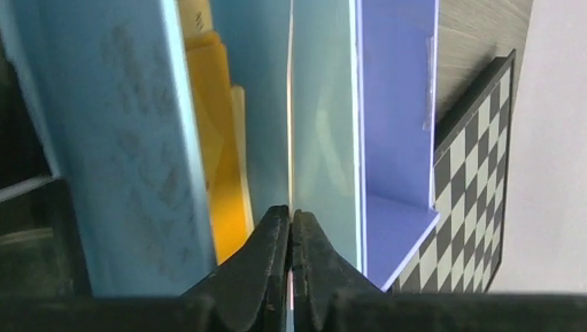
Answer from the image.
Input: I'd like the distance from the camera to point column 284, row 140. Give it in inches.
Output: Roughly 7.7 in
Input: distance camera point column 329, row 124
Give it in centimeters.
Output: Roughly 18.1 cm
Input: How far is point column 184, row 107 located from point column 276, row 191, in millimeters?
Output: Roughly 100 mm
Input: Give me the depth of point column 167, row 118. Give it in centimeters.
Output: Roughly 11.4 cm
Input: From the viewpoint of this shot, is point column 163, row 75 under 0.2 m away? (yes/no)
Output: Yes
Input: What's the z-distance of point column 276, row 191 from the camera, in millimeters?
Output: Roughly 206 mm
